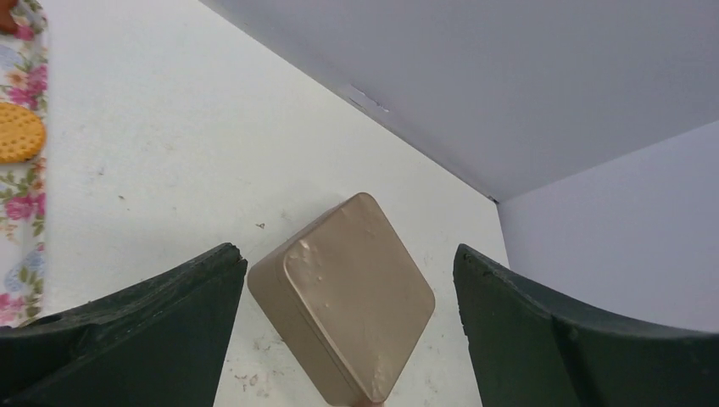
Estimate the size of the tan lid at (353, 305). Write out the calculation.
Physical span ~ 18.5 cm
Edge pixels: (302, 231), (400, 372)
Span in pixels = sqrt((400 - 302)**2 + (372 - 231)**2) = 172 px
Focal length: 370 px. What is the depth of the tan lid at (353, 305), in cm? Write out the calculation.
Depth = focal length * physical span / span in pixels = 370 * 18.5 / 172 = 39.8 cm
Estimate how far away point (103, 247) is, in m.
0.300
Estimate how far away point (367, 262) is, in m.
0.423
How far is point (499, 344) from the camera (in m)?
0.098
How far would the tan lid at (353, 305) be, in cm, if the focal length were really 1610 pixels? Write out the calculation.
Depth = focal length * physical span / span in pixels = 1610 * 18.5 / 172 = 173.2 cm
